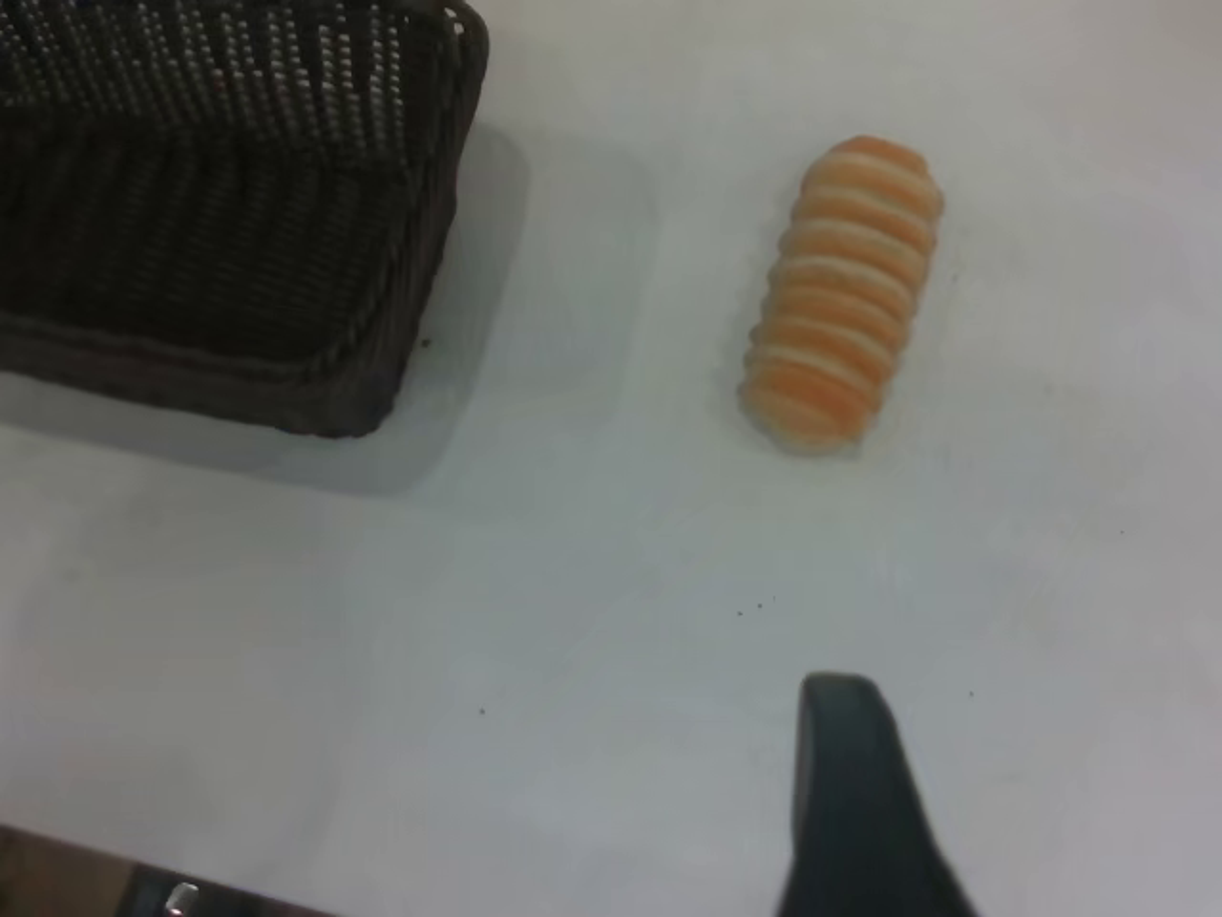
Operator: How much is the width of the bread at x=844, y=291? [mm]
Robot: 62 mm
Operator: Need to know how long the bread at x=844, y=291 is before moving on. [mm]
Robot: 145 mm
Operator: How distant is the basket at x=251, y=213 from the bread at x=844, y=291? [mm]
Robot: 288 mm
